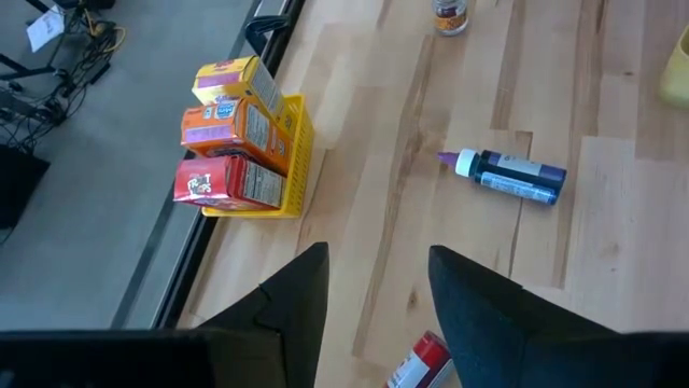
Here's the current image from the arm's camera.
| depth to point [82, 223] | 1.91 m. |
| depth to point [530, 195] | 0.32 m. |
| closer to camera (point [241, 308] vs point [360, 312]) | Point [241, 308]. |
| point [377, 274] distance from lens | 0.37 m. |
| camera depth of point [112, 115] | 2.16 m. |
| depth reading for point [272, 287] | 0.08 m. |
